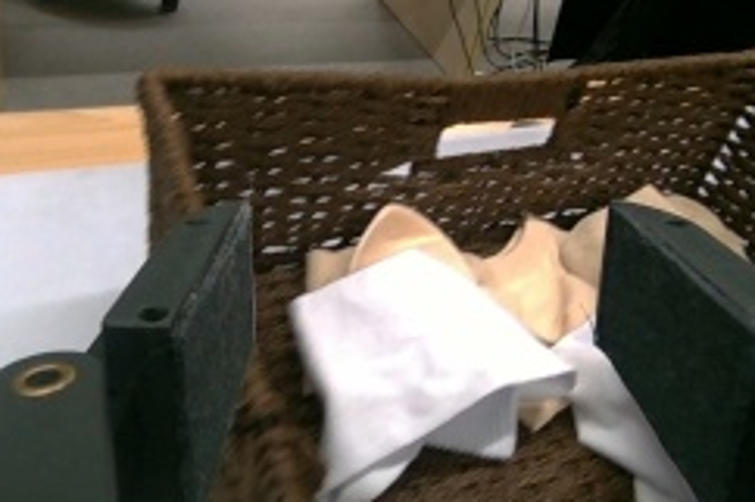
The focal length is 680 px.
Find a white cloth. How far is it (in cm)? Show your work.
Position in the image: (425, 360)
Opposite edges: (383, 262), (447, 447)
Apparent size = sqrt((447 - 383)^2 + (447 - 262)^2) = 196 px
Physical size ≈ 8.5 cm
Depth = focal length * physical size / apparent size = 680 * 8.5 / 196 = 29.5 cm
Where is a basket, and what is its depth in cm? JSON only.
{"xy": [722, 126], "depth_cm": 44.5}
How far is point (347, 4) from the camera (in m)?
2.21
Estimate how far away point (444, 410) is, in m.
0.27
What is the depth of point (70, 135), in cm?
46.8
